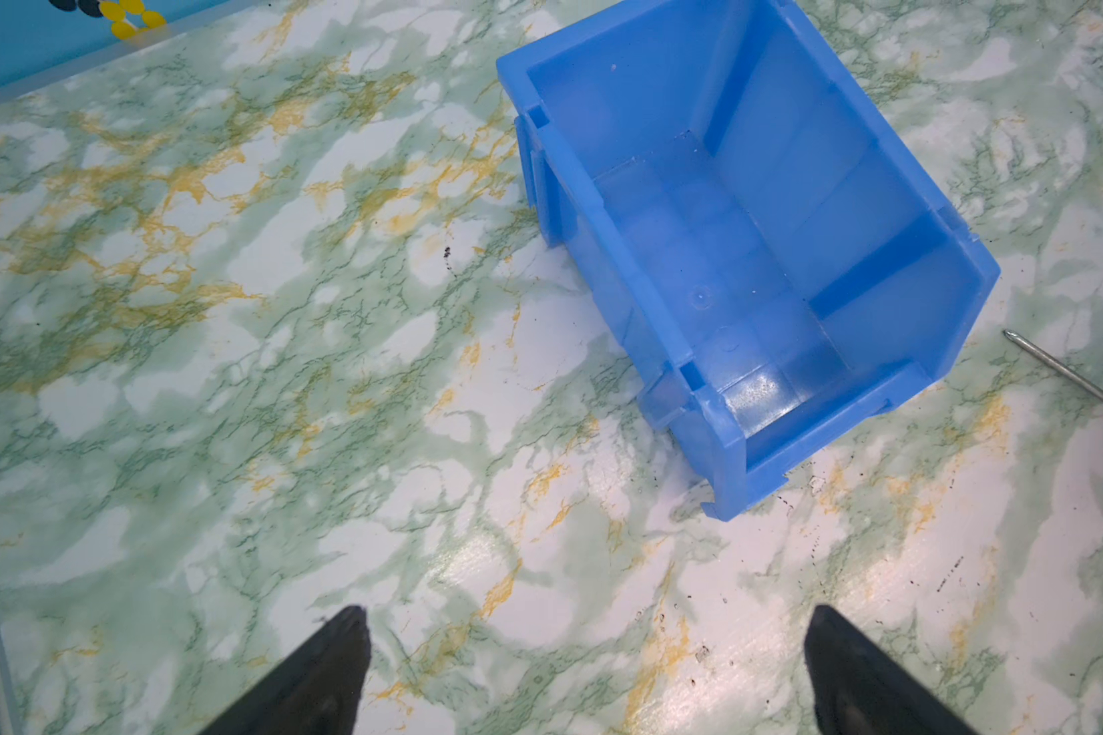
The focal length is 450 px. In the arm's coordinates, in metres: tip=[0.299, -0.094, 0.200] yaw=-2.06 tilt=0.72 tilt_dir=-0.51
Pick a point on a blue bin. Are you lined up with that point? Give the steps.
Blue bin: pixel (790, 276)
Spot straight below the gripper: (559, 553)
Offset right in the image ≈ 0.162 m
Offset up in the image ≈ 0.171 m
Image right, in the arm's axes = (cos(yaw), sin(yaw)) = (cos(-2.06), sin(-2.06)) = (-0.470, -0.883)
Image up, in the arm's axes = (-sin(yaw), cos(yaw)) = (0.883, -0.470)
Move = offset right × image right + offset up × image up = 0.162 × (-0.470, -0.883) + 0.171 × (0.883, -0.470) = (0.075, -0.223) m
New position = tip + move = (0.299, -0.094) + (0.075, -0.223) = (0.374, -0.317) m
Distance to move = √(0.075² + (-0.223)²) = 0.235 m
Lined up (within 0.02 m)? 0.235 ≥ 0.02, so no
